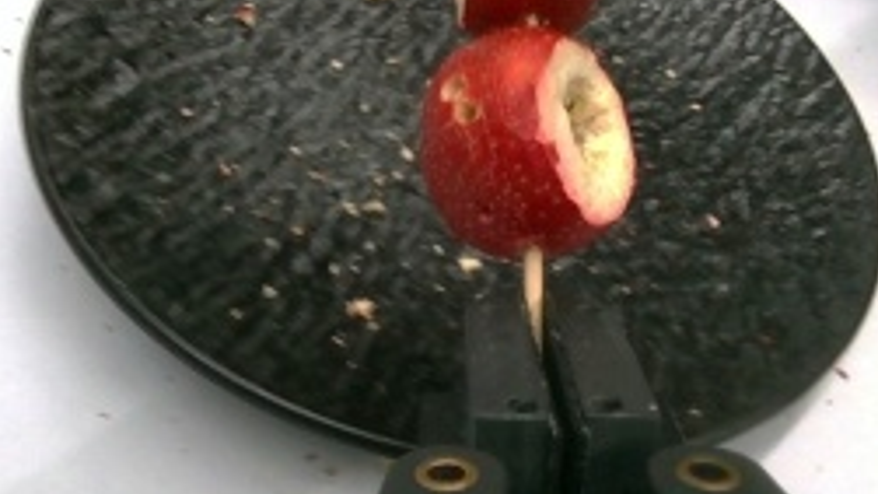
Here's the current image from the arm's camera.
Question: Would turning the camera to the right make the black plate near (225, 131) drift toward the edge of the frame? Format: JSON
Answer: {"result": "yes"}

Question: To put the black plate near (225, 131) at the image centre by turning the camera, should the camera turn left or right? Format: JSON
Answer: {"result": "left"}

